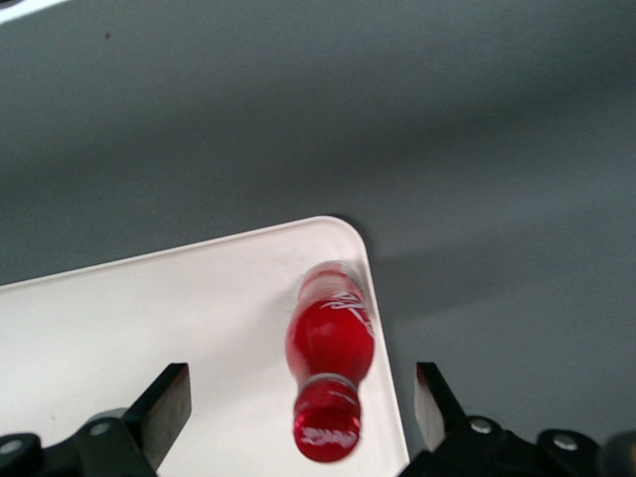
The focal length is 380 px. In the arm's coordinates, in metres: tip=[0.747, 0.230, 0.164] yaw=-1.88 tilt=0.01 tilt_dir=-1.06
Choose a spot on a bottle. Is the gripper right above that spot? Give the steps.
Bottle: pixel (330, 333)
Spot straight below the gripper: (304, 326)
Offset right in the image ≈ 0.014 m
Offset up in the image ≈ -0.001 m
Image right, in the arm's axes = (cos(yaw), sin(yaw)) = (cos(-1.88), sin(-1.88)) = (-0.304, -0.953)
Image up, in the arm's axes = (-sin(yaw), cos(yaw)) = (0.953, -0.304)
Move = offset right × image right + offset up × image up = 0.014 × (-0.304, -0.953) + (-0.001) × (0.953, -0.304) = (-0.005, -0.013) m
Target = tip + move = (0.747, 0.230) + (-0.005, -0.013) = (0.742, 0.217) m
Length of the move = √((-0.005)² + (-0.013)²) = 0.014 m
Lined up (within 0.02 m)? 0.014 < 0.02, so yes
